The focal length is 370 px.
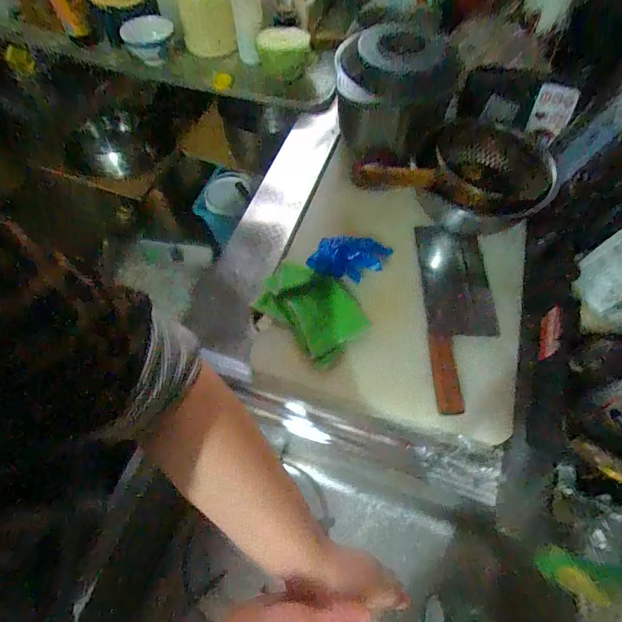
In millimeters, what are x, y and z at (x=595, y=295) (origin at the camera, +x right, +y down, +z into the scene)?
(372, -21, 484)

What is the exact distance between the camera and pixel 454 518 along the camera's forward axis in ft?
1.988

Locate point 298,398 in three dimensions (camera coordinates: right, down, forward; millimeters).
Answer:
(-17, 122, 516)

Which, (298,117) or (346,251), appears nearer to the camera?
(346,251)

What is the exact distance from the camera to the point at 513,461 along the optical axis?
18.51 inches

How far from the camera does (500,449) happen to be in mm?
477

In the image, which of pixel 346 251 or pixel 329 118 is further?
pixel 329 118

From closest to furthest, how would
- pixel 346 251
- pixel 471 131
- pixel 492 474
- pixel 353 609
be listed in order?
pixel 353 609 < pixel 492 474 < pixel 346 251 < pixel 471 131

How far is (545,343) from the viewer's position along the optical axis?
0.479 m

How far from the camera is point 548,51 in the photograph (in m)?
0.586

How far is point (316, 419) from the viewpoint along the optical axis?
1.673 feet

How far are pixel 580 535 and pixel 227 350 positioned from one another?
0.513 m

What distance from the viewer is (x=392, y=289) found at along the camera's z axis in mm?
556

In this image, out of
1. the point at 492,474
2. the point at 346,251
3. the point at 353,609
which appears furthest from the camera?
the point at 346,251

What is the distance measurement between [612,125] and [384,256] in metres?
0.352

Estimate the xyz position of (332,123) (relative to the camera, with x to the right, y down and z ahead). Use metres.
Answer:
(0.047, -0.412, 0.812)

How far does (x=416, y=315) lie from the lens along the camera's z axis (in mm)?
539

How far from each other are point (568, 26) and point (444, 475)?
0.675 meters

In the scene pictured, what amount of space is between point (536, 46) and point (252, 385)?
67.6 cm

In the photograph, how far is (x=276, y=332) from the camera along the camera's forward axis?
0.546m

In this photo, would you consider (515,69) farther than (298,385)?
Yes

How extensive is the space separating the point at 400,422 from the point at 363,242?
0.270m

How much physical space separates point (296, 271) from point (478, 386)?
30.4 cm
